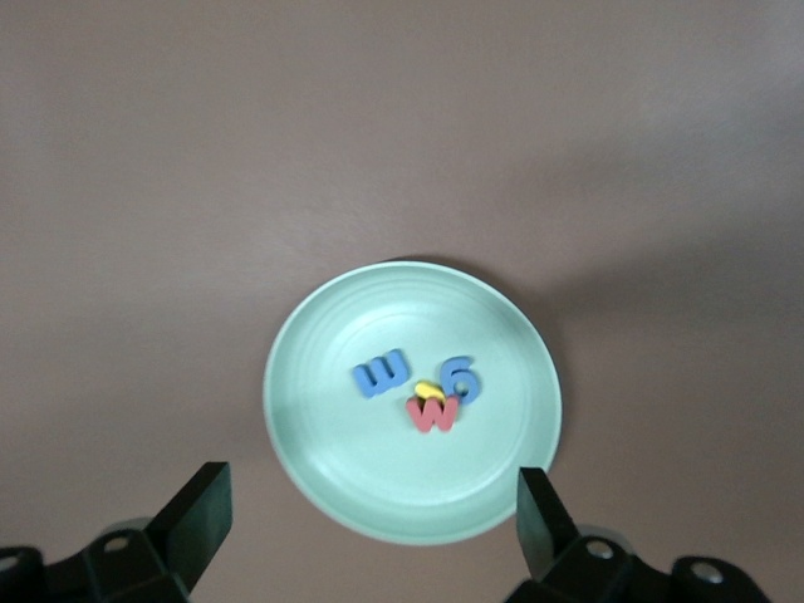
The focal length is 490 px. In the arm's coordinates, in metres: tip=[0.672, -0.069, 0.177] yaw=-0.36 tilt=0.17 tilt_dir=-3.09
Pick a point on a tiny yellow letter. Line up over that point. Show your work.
Tiny yellow letter: pixel (429, 390)
Going straight down, the gripper lands at: (430, 357)
Gap right in the picture ~ 0.000 m
Gap up in the picture ~ -0.022 m
Picture right, in the arm's axes = (cos(yaw), sin(yaw)) = (cos(-0.36), sin(-0.36)) = (0.936, -0.352)
Picture up, in the arm's axes = (-sin(yaw), cos(yaw)) = (0.352, 0.936)
Move = gap right * picture right + gap up * picture up = 0.000 * (0.936, -0.352) + (-0.022) * (0.352, 0.936) = (-0.008, -0.021) m
New position = tip + move = (0.672, -0.069) + (-0.008, -0.021) = (0.664, -0.090) m
Distance to move = sqrt((-0.008)**2 + (-0.021)**2) = 0.022 m
Lined up already (within 0.02 m)? 0.022 >= 0.02, so no
